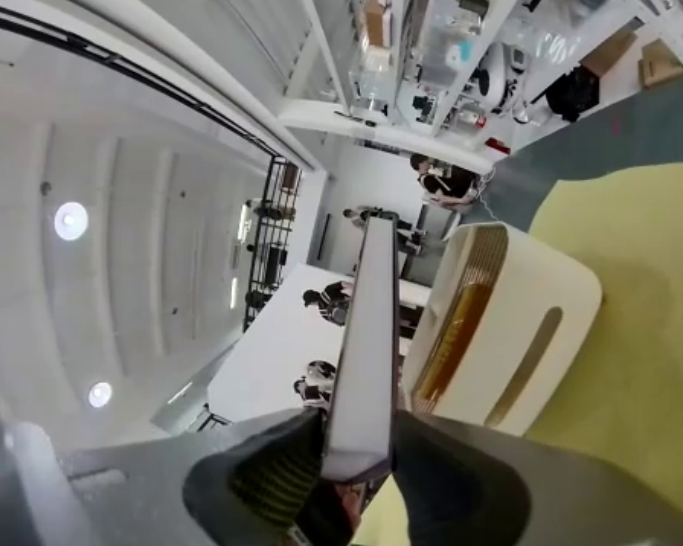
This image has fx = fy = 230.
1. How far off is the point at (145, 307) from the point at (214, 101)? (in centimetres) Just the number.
543
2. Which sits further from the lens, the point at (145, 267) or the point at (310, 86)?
point at (145, 267)
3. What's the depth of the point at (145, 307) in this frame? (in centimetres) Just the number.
485
